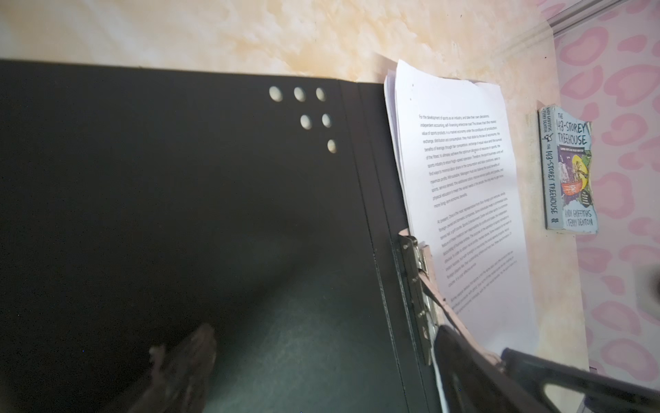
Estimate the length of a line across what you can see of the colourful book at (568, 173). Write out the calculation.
Actual span ≈ 19.6 cm
Edge pixels: (564, 110), (572, 232)
Span in the image = √((572 - 564)² + (232 - 110)²) = 122 px
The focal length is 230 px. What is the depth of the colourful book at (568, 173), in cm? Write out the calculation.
Distance from the camera = focal length × actual span / span in the image = 230 × 19.6 / 122 = 37.0 cm
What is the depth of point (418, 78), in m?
0.200
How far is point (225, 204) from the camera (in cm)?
10.6
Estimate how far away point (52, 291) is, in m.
0.075
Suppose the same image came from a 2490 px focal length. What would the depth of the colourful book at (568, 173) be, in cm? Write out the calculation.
Distance from the camera = focal length × actual span / span in the image = 2490 × 19.6 / 122 = 400.0 cm
